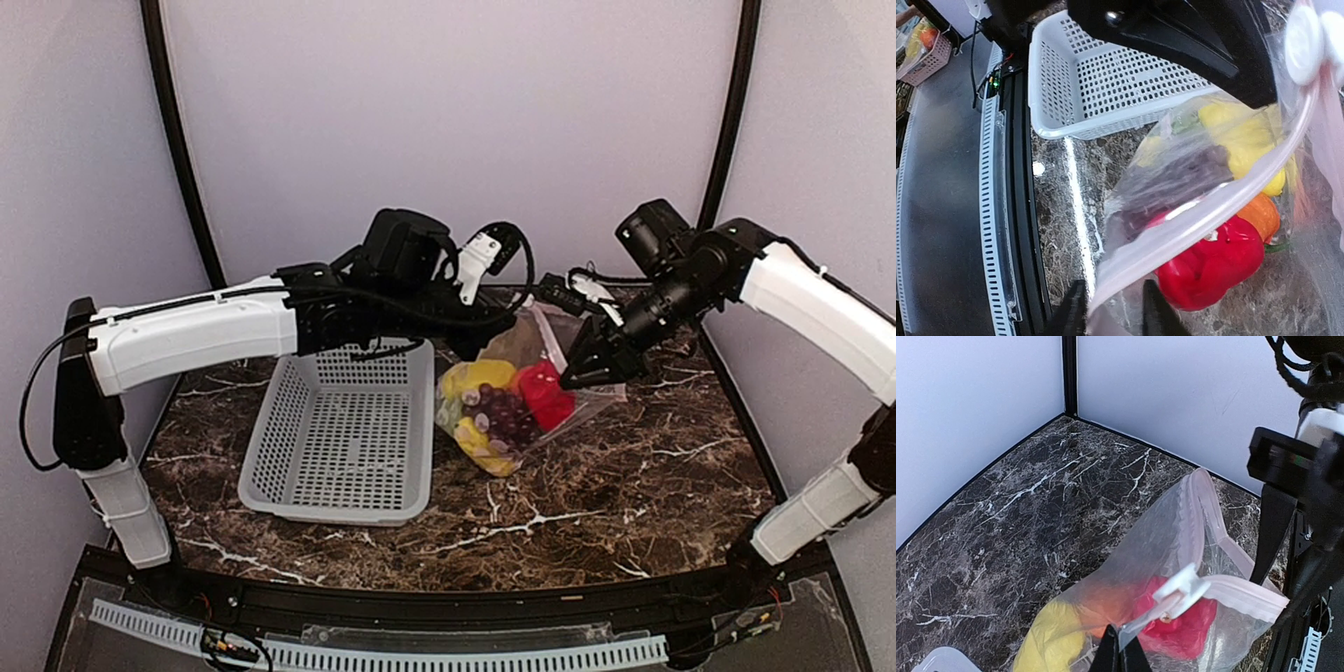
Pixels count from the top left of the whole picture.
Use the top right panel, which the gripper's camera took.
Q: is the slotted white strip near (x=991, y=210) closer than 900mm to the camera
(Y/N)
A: Y.
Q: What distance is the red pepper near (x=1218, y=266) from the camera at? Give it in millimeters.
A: 113
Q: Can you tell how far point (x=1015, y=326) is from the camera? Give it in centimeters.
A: 32.0
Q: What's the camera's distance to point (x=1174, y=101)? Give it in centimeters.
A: 26.0
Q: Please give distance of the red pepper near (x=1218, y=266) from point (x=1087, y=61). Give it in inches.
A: 17.3
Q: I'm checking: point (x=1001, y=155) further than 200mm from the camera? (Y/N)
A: Y.
